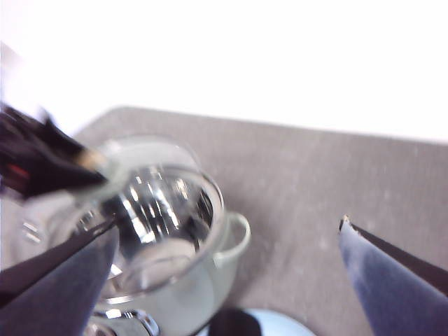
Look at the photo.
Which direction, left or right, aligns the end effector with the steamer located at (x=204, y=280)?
Should be left.
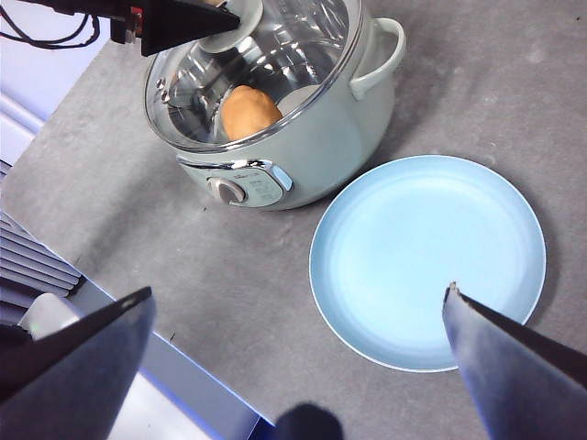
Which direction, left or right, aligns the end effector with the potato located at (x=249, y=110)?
Should be left.
